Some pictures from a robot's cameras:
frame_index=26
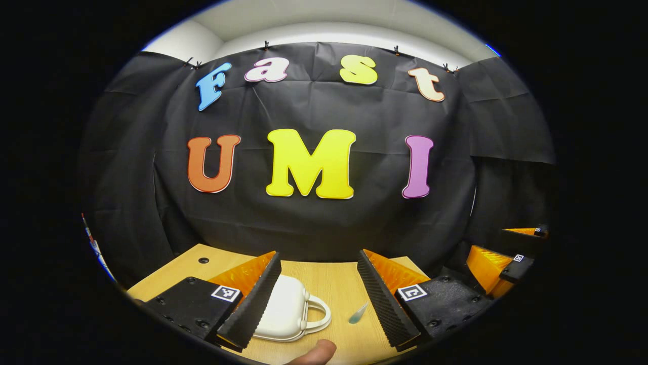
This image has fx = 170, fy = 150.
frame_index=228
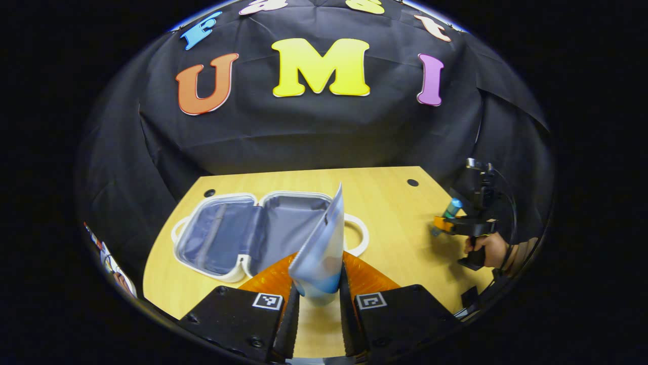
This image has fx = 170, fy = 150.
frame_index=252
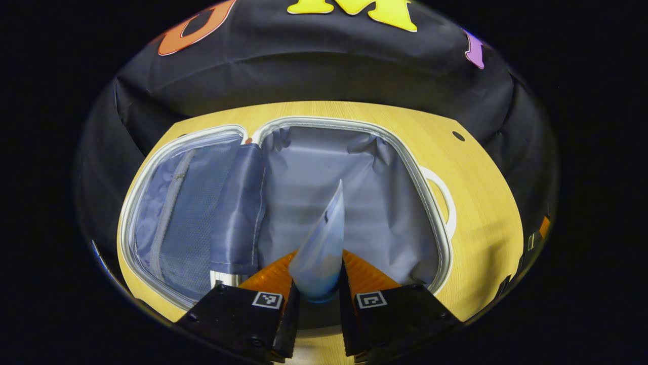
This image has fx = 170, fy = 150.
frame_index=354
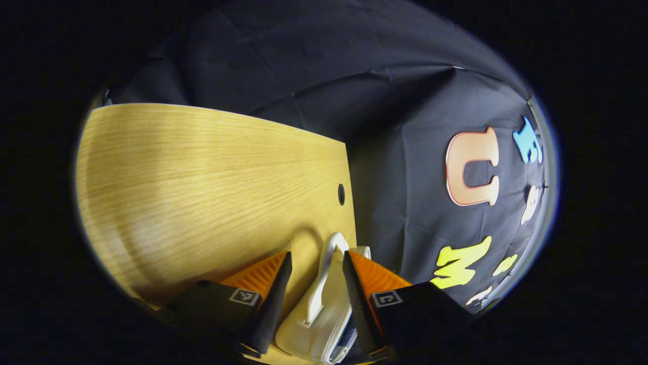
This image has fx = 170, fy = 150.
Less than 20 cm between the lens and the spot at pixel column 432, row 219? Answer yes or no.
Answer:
no
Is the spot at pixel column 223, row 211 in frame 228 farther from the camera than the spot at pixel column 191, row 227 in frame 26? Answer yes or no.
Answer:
no
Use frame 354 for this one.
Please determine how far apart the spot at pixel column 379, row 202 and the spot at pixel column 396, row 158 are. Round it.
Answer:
about 17 cm
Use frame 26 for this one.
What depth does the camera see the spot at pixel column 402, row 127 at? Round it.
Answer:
about 59 cm
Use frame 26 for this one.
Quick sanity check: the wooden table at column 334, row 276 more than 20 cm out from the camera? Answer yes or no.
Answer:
yes
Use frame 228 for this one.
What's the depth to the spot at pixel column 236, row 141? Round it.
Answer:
about 57 cm
